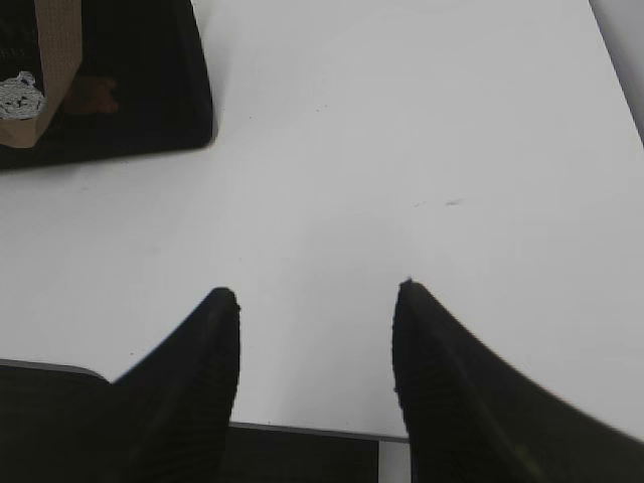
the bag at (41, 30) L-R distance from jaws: Left: 6.5 inches
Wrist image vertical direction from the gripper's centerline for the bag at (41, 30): Up
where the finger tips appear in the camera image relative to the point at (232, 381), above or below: Above
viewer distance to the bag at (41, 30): 12.0 inches
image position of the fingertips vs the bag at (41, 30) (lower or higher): Lower
